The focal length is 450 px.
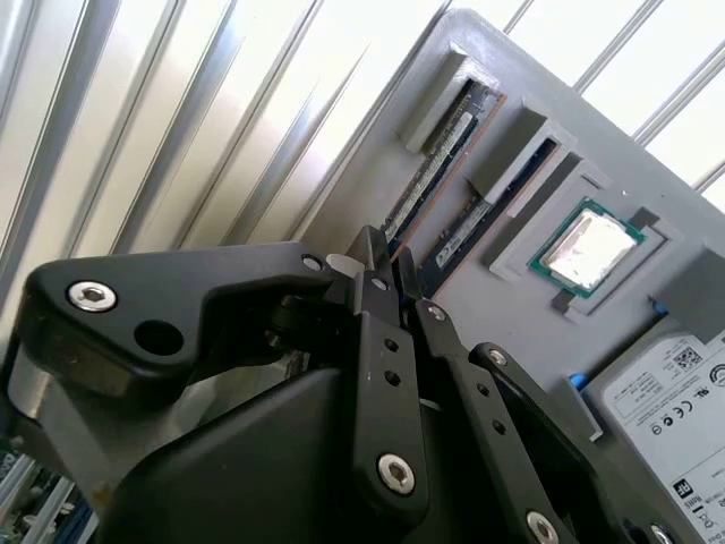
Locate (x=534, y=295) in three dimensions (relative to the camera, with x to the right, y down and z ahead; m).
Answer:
(0.083, 0.012, 0.215)

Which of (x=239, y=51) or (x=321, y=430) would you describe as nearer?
(x=321, y=430)

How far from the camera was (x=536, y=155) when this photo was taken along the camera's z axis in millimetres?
161

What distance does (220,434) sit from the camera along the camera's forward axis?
0.06 meters

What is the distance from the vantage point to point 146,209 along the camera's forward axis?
19.2 centimetres

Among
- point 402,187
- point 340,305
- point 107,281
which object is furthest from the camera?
point 402,187

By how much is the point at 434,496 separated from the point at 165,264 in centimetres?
6.1

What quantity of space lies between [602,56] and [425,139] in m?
0.08

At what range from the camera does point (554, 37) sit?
166 mm

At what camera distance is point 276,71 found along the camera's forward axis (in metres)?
0.17

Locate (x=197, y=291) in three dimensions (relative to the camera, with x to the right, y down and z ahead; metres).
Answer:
(-0.029, 0.004, 0.079)

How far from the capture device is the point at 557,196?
0.18 metres

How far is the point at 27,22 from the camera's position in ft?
0.52

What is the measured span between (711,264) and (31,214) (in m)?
0.30

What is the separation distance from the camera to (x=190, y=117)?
175 mm

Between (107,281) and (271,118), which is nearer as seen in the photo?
(107,281)

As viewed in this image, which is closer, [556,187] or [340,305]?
[340,305]

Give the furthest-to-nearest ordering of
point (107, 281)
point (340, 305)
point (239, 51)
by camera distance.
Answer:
point (239, 51)
point (340, 305)
point (107, 281)

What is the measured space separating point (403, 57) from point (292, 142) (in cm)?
5.4

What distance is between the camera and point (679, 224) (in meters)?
0.20

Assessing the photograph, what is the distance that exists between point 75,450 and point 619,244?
0.662 ft

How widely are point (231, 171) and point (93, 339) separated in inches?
5.38

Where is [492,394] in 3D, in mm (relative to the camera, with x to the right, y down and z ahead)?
(27, 26, 93)
